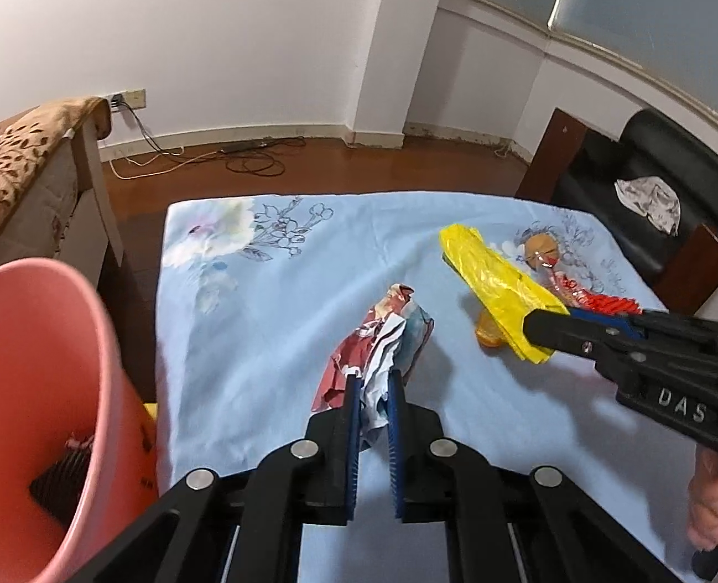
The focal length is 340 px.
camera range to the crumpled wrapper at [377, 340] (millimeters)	125
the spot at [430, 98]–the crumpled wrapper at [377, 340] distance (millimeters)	1993
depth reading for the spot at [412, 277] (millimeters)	260
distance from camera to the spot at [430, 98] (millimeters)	1714
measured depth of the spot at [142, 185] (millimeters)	1115
